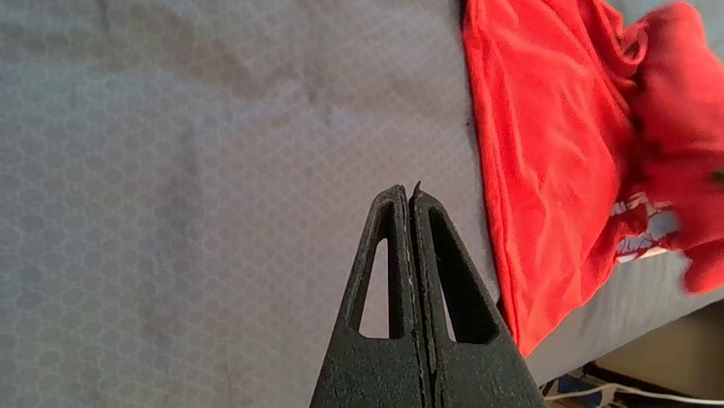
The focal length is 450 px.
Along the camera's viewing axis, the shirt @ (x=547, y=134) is 13.4 inches out.
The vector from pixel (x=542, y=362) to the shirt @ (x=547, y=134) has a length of 8.3 inches.
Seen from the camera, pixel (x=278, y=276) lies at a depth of 8.5 inches.
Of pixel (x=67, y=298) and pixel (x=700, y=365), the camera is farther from pixel (x=700, y=365).
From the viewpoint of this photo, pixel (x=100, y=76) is 6.6 inches away.
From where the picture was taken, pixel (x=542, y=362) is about 16.1 inches away.
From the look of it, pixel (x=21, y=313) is 6.1 inches from the camera.
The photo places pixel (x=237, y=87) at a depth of 7.9 inches.
